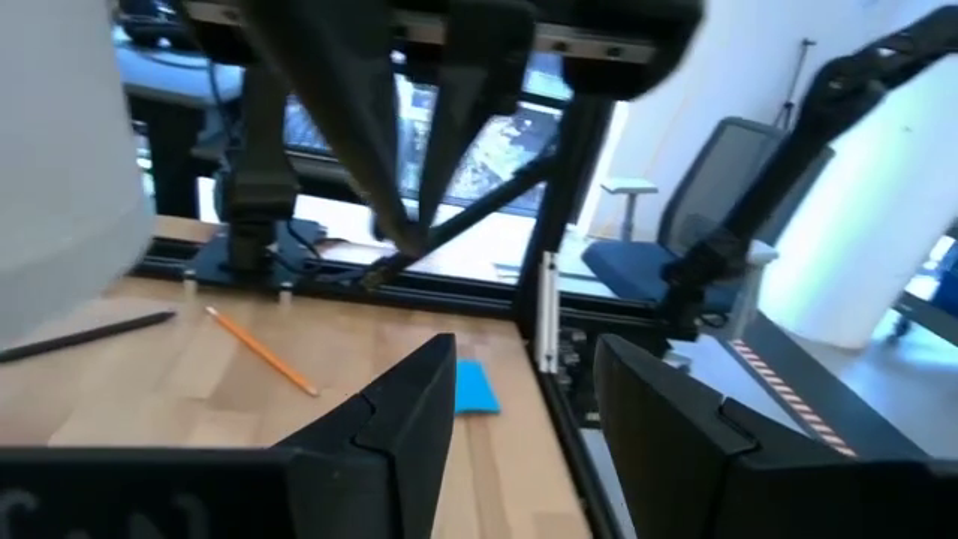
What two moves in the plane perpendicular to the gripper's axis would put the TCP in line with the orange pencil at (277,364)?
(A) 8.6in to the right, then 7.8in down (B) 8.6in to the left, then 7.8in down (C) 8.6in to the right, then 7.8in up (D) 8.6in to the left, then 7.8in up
(B)
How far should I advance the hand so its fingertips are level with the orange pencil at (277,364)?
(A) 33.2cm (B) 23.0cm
(A)
